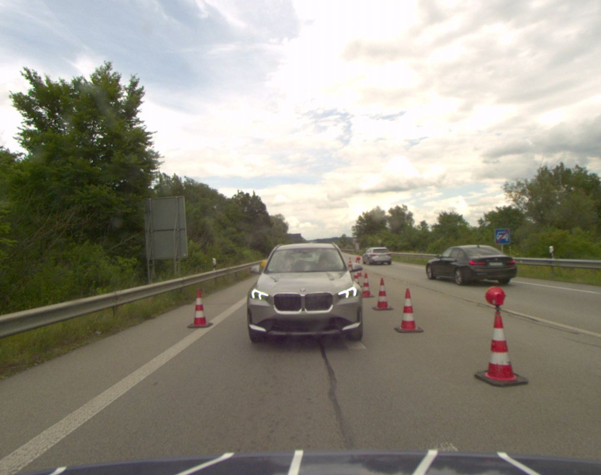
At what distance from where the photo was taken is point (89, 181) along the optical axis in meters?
14.3

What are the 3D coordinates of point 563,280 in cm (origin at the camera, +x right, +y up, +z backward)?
(1012, -167, -1516)

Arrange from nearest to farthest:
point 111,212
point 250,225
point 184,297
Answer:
point 184,297 → point 111,212 → point 250,225

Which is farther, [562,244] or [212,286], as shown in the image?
[562,244]

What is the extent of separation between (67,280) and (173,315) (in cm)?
409

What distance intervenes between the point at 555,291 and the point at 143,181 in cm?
1494

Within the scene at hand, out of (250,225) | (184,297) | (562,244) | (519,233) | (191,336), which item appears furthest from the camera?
(250,225)

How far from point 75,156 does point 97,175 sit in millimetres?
1475

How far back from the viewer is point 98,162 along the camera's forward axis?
1532cm

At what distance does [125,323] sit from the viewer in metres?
8.68

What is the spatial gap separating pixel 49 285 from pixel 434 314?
957 centimetres

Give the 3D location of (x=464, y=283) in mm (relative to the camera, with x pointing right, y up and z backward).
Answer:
(5761, -1641, -13831)

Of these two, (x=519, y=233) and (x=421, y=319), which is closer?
(x=421, y=319)

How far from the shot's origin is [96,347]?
707cm

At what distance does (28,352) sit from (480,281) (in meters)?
12.2

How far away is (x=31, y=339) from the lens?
583cm

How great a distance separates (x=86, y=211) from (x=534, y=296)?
16.5m

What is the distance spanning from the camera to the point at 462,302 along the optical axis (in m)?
10.9

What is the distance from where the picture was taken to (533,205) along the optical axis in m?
45.9

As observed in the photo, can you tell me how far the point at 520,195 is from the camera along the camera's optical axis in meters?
45.8

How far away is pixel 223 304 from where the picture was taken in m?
12.0

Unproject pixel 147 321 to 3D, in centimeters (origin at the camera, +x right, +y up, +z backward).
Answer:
(-354, -196, -906)

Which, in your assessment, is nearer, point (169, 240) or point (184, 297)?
point (184, 297)
